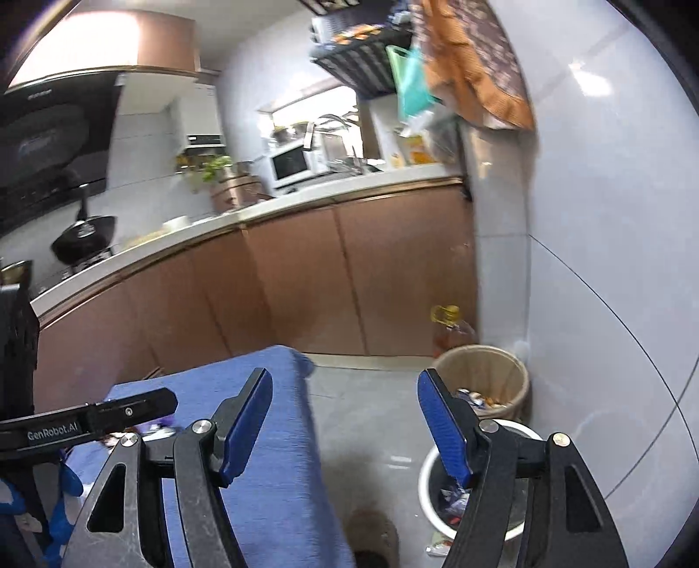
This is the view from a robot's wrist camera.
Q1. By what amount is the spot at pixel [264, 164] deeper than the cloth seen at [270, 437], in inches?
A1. Around 44.6 inches.

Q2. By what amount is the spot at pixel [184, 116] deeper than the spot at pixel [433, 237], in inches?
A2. Around 9.7 inches.

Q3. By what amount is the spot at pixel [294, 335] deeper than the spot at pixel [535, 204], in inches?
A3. Around 31.0 inches.

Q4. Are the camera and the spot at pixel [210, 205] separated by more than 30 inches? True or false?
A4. True.

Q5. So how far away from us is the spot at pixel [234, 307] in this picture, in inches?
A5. Around 41.3 inches.

